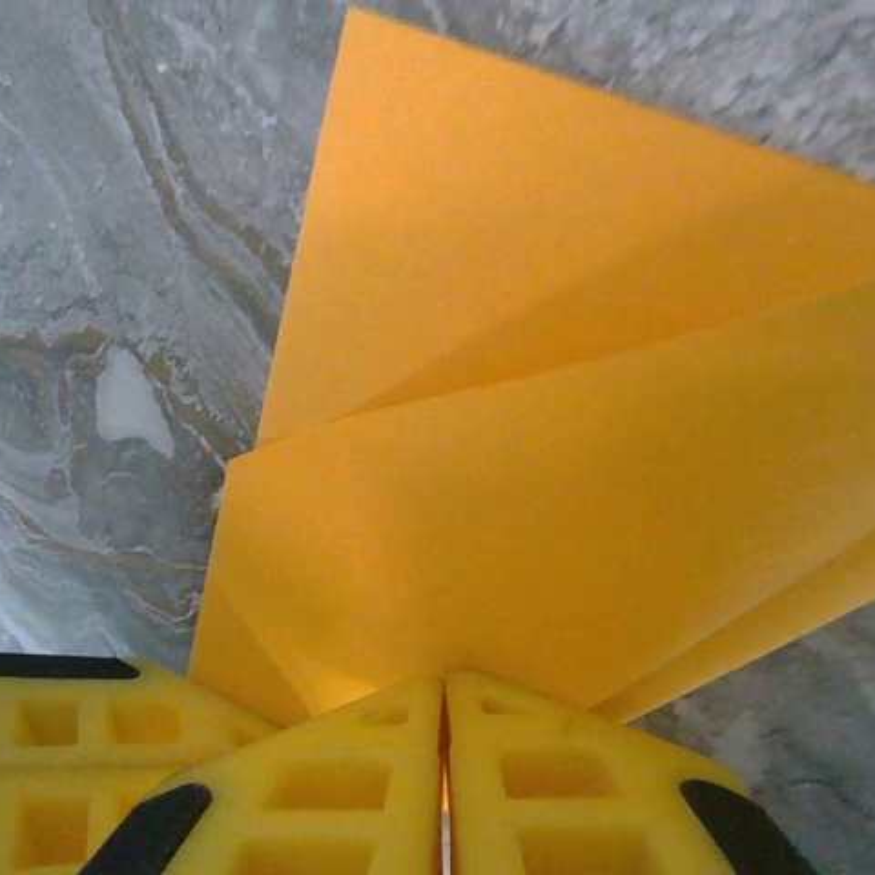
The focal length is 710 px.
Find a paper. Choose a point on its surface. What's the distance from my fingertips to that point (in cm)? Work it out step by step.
Where the fingertips would meet: at (447, 708), depth ≈ 9.3 cm
Paper: at (642, 391), depth ≈ 6.7 cm
Ahead = object depth - fingertip depth = 6.7 - 9.3 = -2.6 cm
Right of the fingertips ≈ 1.8 cm
Down from the fingertips ≈ -4.0 cm
Distance = sqrt(ahead^2 + right^2 + down^2) = sqrt((-2.6)^2 + 1.8^2 + (-4.0)^2) = 5.1 cm
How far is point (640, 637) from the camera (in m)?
0.07
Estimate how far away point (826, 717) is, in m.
0.07
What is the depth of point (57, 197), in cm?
12.1
